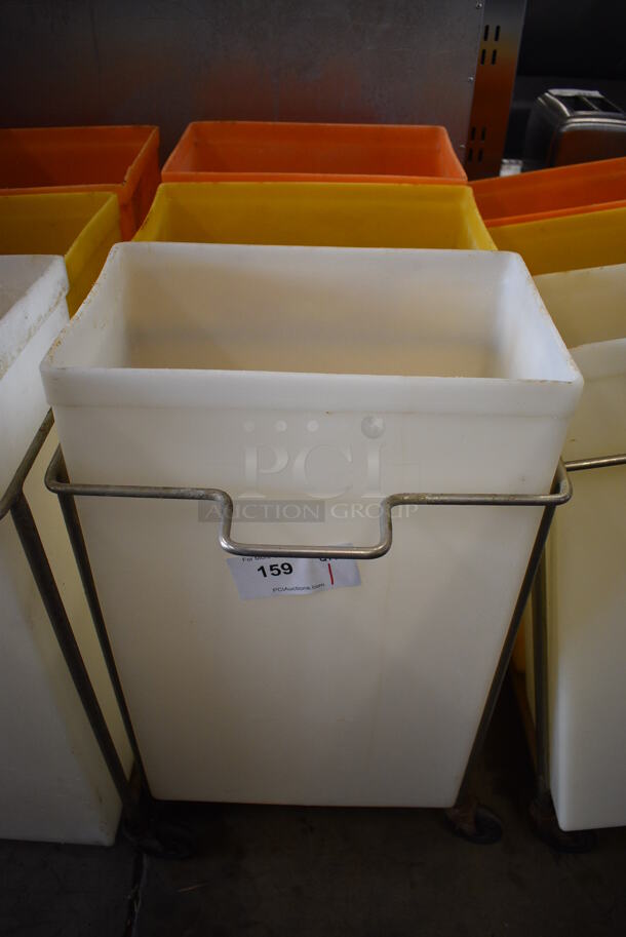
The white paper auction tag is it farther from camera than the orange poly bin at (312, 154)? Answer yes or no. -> No.
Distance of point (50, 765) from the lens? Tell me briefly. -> About 35.0 in from the camera.
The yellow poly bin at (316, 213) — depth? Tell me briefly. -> Roughly 39.2 in.
